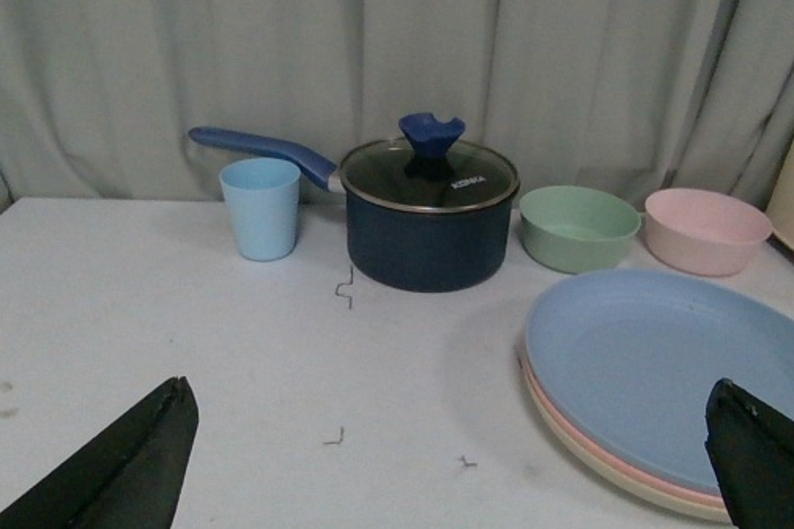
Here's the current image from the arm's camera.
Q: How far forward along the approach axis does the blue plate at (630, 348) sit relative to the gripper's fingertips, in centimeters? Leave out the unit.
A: 31
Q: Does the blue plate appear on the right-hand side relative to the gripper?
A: Yes.
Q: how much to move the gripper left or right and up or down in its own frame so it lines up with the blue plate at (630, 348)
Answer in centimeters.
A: 19 right / 24 down
